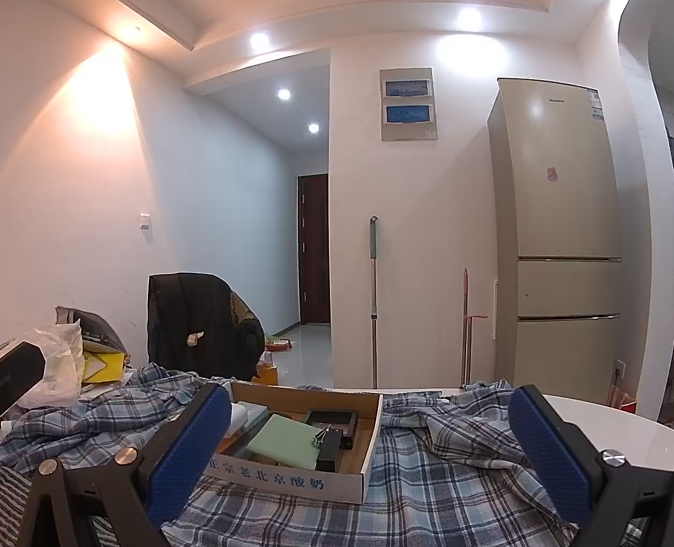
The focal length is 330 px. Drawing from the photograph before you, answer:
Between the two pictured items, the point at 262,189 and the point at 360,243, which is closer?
the point at 360,243

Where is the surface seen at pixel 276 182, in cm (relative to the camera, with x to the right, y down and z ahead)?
(-78.7, -116.5, 405.7)

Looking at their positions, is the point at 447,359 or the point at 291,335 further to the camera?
the point at 291,335

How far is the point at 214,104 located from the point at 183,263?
59.41 inches

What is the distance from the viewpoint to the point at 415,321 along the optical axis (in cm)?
175.6

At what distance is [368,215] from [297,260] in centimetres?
305.1

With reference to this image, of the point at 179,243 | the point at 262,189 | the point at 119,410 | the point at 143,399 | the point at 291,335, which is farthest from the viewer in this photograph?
the point at 291,335

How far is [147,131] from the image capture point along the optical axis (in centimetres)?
189.3

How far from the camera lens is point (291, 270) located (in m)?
4.573

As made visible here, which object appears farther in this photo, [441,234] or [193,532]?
[441,234]

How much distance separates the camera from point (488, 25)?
4.906 ft

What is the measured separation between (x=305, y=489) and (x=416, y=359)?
5.217ft

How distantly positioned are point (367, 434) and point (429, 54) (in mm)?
2119

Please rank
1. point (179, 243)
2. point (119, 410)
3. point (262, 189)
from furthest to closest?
point (262, 189), point (179, 243), point (119, 410)

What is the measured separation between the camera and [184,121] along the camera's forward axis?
2.271 meters

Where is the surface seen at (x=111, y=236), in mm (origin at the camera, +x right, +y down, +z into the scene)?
(-1403, -246, 1681)

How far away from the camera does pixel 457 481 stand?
27.1cm

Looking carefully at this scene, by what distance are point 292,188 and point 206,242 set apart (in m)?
2.184

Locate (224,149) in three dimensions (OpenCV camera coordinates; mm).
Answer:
(-1103, -1202, 2897)

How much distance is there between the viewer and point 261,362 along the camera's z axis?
237.2 cm

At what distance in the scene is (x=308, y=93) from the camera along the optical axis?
2678 millimetres

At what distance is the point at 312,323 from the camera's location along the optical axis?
4708 millimetres

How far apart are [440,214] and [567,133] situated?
0.822m
